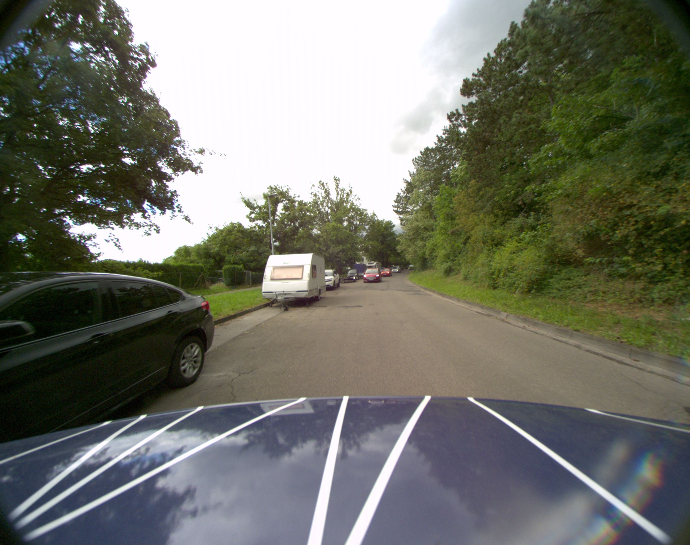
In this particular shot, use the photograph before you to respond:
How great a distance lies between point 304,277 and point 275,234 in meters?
7.43

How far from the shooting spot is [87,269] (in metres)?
6.29

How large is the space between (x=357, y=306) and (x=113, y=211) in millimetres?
9209

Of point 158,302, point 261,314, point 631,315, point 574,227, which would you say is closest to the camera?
point 158,302

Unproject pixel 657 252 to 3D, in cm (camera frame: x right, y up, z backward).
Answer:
(609, 45, -474)

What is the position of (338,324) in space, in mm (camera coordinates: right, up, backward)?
(-259, -1554, -7603)

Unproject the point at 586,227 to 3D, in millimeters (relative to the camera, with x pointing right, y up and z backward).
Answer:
(5453, 1079, -5506)

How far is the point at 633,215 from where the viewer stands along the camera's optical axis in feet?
15.3

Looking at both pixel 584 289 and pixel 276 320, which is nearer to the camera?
pixel 584 289

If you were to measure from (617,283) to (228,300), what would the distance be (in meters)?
13.5

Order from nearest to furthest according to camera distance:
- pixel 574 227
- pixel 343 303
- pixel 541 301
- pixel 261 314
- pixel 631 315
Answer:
pixel 631 315
pixel 574 227
pixel 541 301
pixel 261 314
pixel 343 303

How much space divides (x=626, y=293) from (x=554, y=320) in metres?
1.42

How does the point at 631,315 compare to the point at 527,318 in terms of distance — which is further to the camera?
the point at 527,318

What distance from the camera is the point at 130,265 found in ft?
50.9

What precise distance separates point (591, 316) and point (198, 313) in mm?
8429

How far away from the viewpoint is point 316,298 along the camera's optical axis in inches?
494

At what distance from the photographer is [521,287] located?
764 centimetres

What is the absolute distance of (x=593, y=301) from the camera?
597cm

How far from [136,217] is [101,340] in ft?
9.52

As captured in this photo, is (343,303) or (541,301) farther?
(343,303)

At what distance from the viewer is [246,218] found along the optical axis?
1943 centimetres

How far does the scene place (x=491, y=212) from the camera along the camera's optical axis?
46.3 ft

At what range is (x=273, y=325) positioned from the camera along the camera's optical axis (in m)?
7.91
